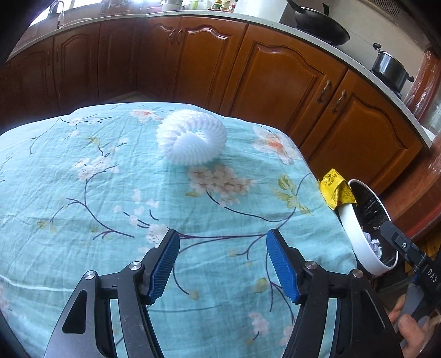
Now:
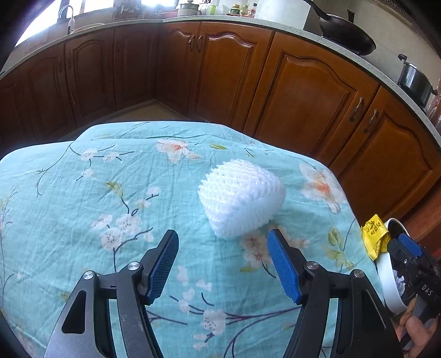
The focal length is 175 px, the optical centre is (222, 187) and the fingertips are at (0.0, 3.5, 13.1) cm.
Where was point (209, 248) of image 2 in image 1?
[160, 176]
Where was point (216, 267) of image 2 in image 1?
[164, 190]
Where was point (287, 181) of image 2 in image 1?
[238, 136]
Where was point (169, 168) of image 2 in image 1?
[138, 126]
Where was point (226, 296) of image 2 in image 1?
[170, 213]
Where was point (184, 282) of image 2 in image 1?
[137, 201]
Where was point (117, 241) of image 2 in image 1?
[90, 173]
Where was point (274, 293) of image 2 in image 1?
[218, 218]
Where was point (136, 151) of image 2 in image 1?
[114, 116]
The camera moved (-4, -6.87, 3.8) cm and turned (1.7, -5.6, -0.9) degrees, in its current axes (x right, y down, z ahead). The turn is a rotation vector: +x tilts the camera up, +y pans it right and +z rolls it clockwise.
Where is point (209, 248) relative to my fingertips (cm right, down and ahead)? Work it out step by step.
Same point in image 1: (160, 176)
Lens distortion: small
Without the rotation = (160, 176) rotated by (-1.7, 5.6, 0.9) degrees = (179, 181)
Disparity in y = 181 - 248 = -67 px
Pixels from centre = 181 - 187 = -6 px
Depth = (focal length × move down - pixels from centre × move ahead) / disparity = (175 × (-6.87) - (-6) × 3.8) / (-67) = (-1202.25 - (-22.8)) / (-67) = -1179.45 / (-67) = 17.6 cm
Right of the camera ≈ -1.4 cm
Down from the camera ≈ 6.4 cm
From the fingertips = (right, down, depth) - fingertips = (-1.4, 6.4, 17.6) - (0.0, 3.5, 13.1) = (-1.4, 2.9, 4.5) cm
Is that point where the fingertips would close? no
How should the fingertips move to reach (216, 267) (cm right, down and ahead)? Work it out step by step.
Same point in image 1: (164, 190)
Lens distortion: too large to triangulate
Estimated depth ≈ 15.5 cm
Right of the camera ≈ -0.6 cm
Down from the camera ≈ 7.7 cm
From the fingertips = (right, down, depth) - fingertips = (-0.6, 7.7, 15.5) - (0.0, 3.5, 13.1) = (-0.6, 4.2, 2.4) cm
Is that point where the fingertips would close? no
